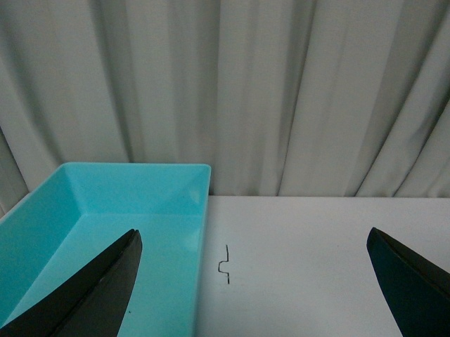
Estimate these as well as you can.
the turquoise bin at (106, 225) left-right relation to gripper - Left.
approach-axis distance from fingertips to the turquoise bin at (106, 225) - 28.7 centimetres.
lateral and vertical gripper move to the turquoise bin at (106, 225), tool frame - 20.8 centimetres to the left, then 24.3 centimetres down.
